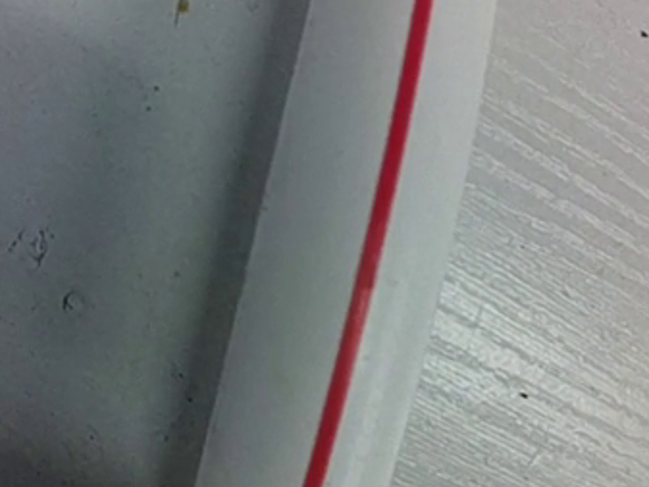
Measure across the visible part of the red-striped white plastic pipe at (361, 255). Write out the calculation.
Physical size ~ 2.7 cm
Opposite edges: (257, 231), (441, 275)
Apparent size = sqrt((441 - 257)**2 + (275 - 231)**2) = 189 px
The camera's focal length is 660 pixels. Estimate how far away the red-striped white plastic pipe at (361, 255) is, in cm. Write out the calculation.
Depth = focal length * physical size / apparent size = 660 * 2.7 / 189 = 9.4 cm
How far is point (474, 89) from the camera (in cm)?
9.2
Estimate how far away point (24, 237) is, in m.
0.094
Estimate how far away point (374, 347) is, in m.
0.087
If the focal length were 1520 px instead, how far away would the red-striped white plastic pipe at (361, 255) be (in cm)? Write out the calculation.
Depth = focal length * physical size / apparent size = 1520 * 2.7 / 189 = 21.7 cm
